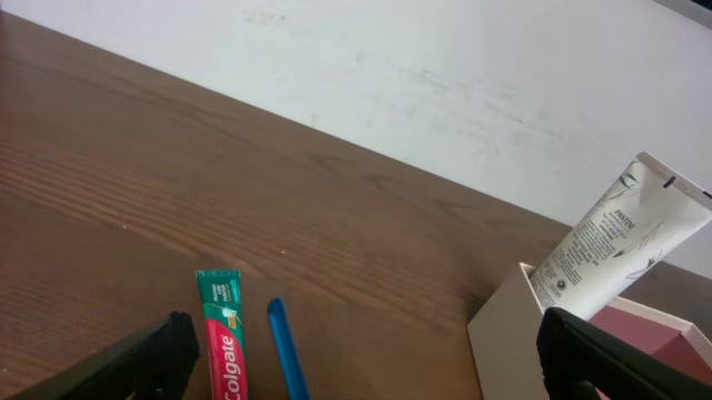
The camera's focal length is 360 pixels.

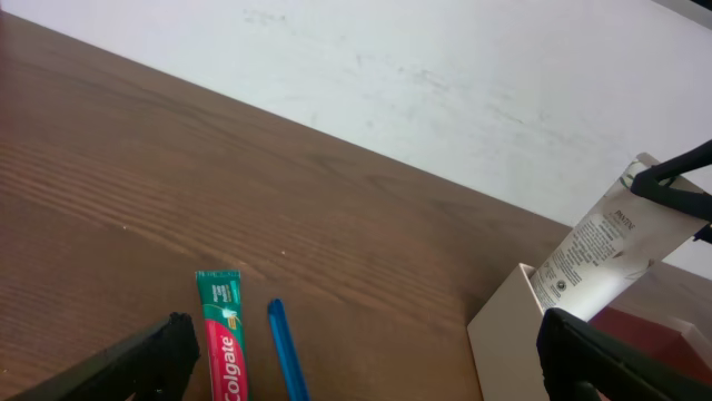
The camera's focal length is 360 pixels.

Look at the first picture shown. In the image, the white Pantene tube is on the right.
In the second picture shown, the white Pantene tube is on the right.
